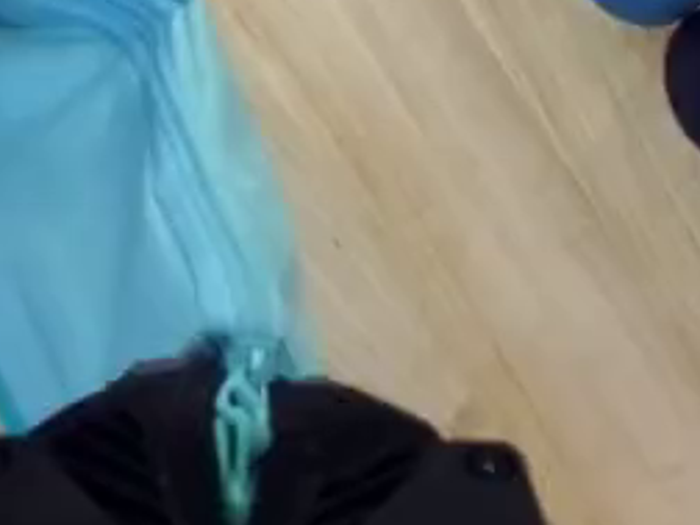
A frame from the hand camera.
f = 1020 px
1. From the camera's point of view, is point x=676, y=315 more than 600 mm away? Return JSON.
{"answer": false}
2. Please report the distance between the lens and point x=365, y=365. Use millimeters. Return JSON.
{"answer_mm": 379}
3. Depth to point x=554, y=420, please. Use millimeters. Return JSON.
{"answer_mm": 405}
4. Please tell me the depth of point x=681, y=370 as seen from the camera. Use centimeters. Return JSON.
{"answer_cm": 43.1}
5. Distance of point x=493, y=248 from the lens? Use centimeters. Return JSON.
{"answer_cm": 40.9}
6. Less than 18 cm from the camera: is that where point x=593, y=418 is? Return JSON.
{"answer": false}
